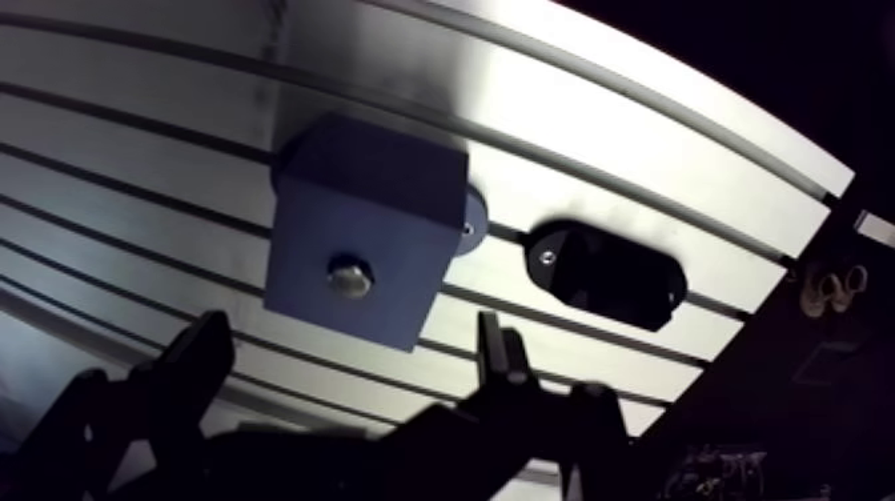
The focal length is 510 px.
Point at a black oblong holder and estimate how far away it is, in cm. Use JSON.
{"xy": [619, 280], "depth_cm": 25.8}
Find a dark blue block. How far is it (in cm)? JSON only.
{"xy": [370, 181], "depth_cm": 20.3}
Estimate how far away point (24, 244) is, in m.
0.32
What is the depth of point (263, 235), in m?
0.29
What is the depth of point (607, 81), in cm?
22.7
